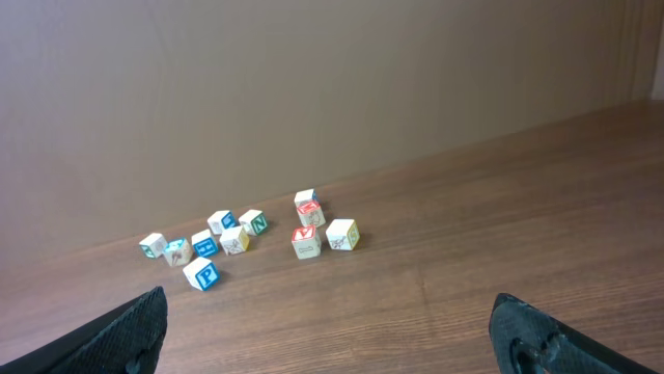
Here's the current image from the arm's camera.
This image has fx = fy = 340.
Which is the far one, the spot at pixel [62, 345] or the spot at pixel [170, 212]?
spot at pixel [170, 212]
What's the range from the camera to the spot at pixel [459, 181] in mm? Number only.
510
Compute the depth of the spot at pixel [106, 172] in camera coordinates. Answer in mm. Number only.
630
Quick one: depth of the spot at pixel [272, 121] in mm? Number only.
587
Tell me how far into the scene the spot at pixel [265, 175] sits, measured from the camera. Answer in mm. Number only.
632
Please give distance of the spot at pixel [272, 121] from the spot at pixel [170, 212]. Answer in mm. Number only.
285
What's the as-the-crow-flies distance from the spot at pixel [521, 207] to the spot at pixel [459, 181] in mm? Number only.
108
